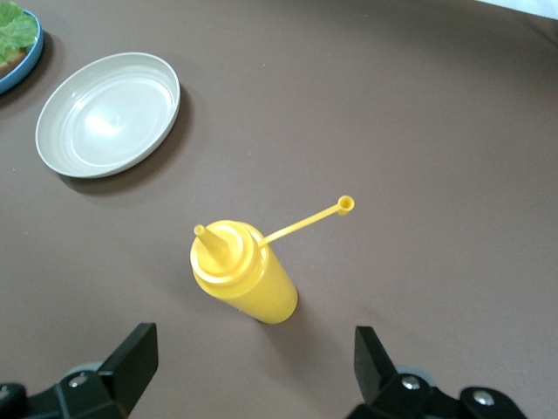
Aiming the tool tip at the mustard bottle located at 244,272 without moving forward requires nine millimetres left and twenty-four millimetres up.
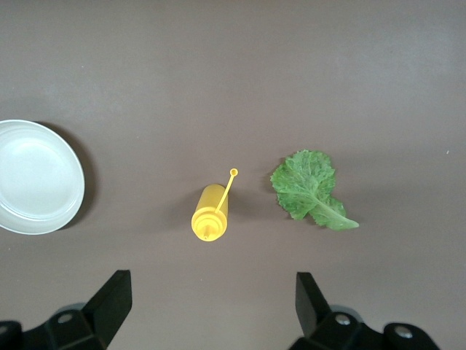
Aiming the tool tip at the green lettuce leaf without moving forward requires one hundred forty-four millimetres right and four millimetres up.
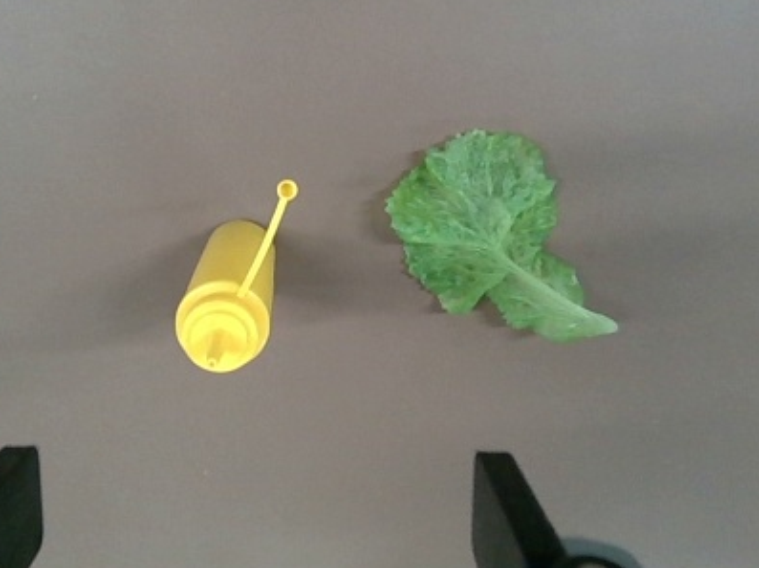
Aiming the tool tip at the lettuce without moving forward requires one hundred twenty-seven millimetres right and one millimetre up.
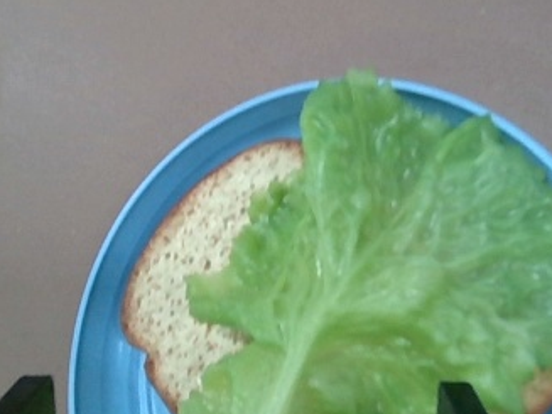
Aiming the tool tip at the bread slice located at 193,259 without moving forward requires twenty-six millimetres left and fourteen millimetres up.
